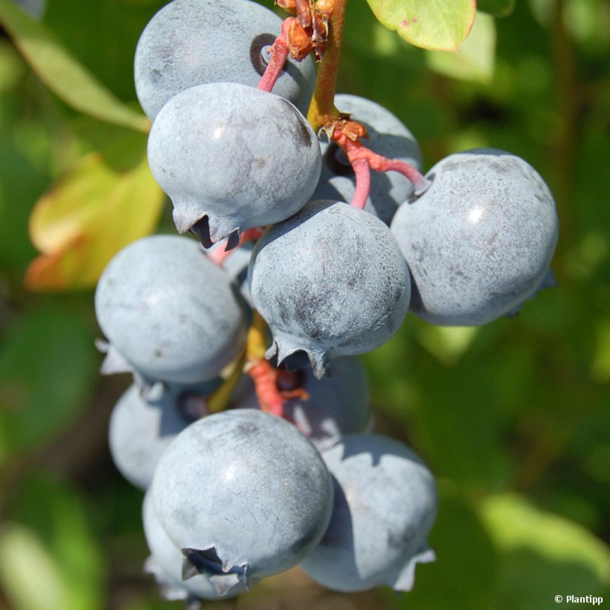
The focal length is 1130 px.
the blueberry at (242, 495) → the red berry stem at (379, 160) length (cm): 3
